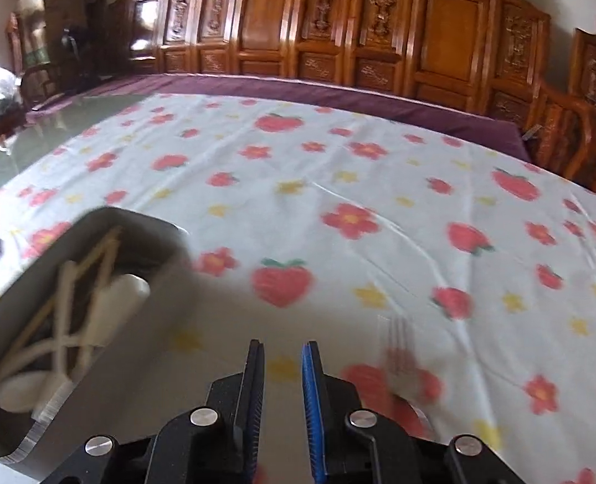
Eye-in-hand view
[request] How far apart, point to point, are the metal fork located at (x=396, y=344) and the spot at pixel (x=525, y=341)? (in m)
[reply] 0.118 meters
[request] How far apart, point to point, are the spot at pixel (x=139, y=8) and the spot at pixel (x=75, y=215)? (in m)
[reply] 1.647 meters
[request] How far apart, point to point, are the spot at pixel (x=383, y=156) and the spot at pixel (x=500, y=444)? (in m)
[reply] 0.379 meters
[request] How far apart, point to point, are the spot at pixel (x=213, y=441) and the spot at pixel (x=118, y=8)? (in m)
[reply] 2.113 meters
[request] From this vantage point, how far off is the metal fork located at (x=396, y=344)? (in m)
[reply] 0.231 meters
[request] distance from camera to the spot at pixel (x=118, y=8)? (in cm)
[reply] 136.8 centimeters
